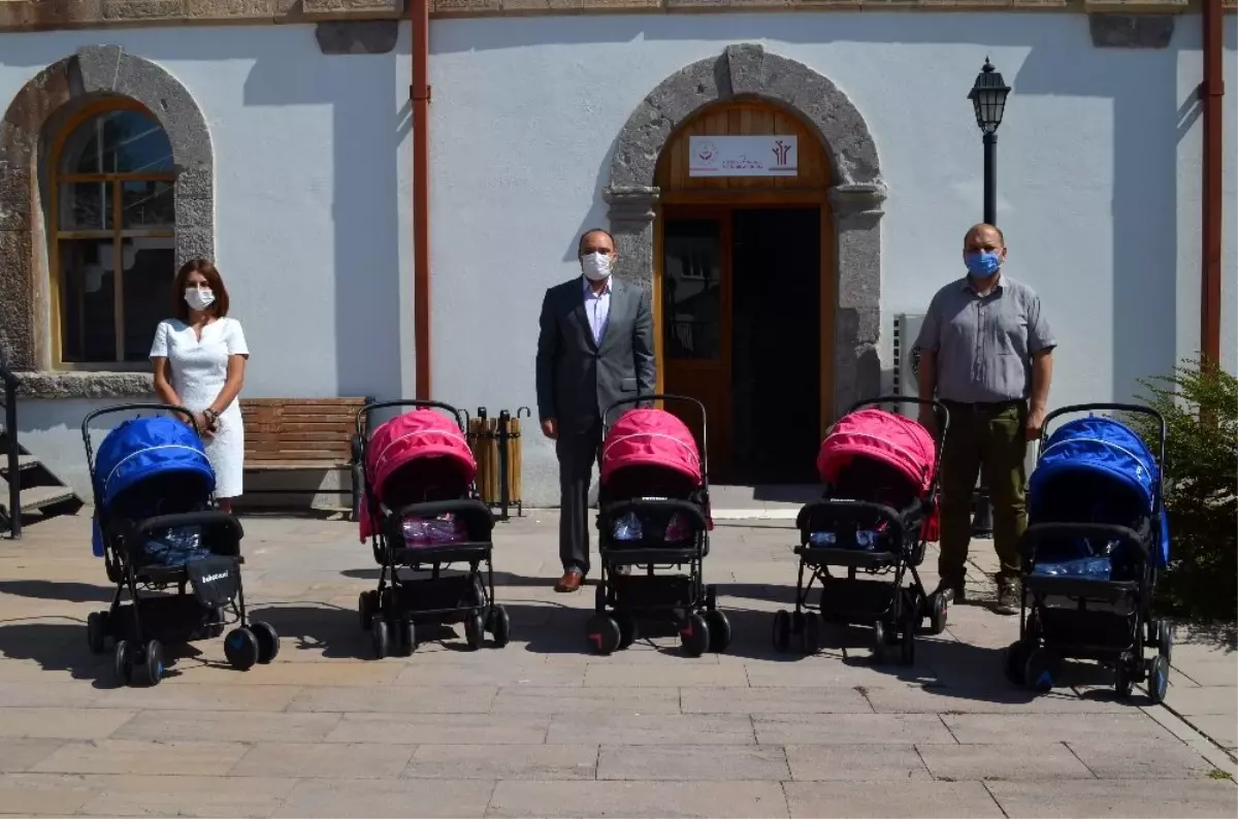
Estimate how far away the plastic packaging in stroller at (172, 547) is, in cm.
643.0
